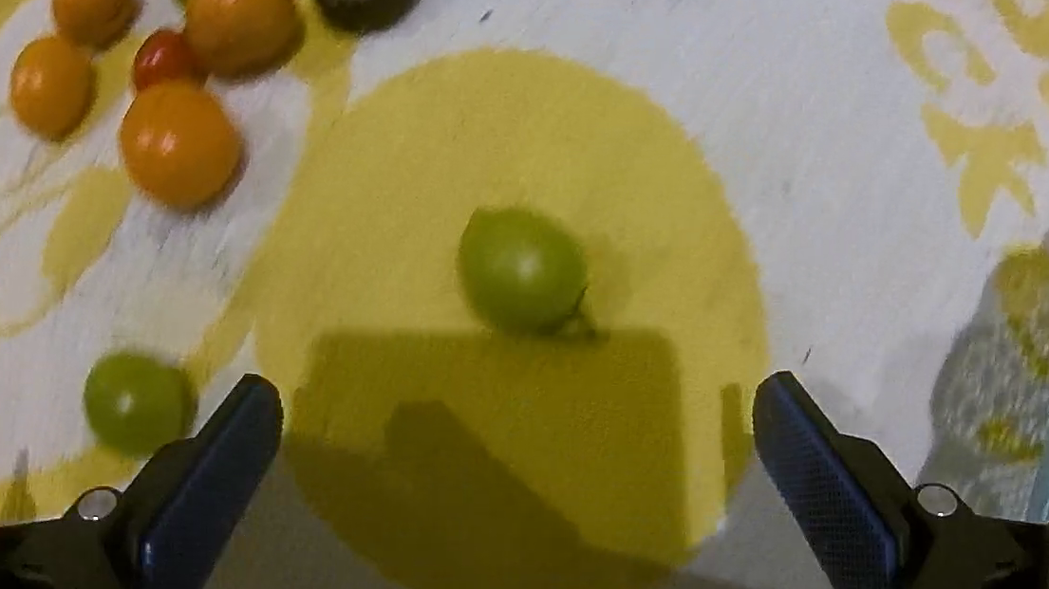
### How wide is the green tomato at <521, 265> where the fingers would close on it in meters? Number only.
0.03

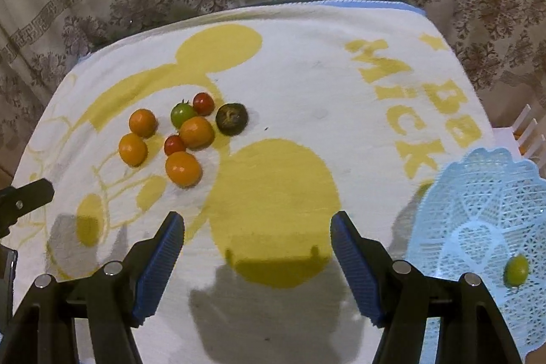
### How wide is the dark brown wrinkled fruit at <233, 115> where the fingers would close on it in meters? Number only.
0.04

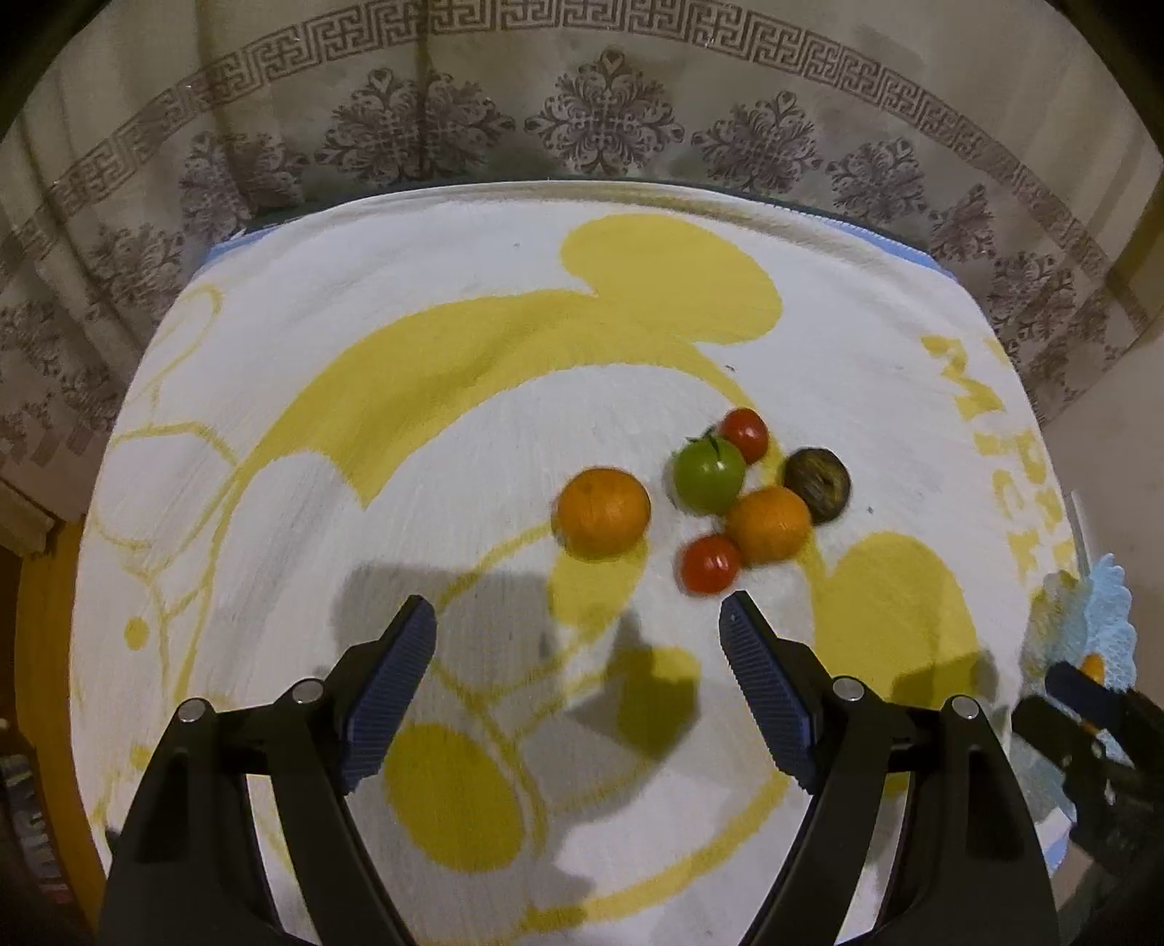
### How wide is the orange at <604, 507> where the fingers would close on it in meters? Number only.
0.04

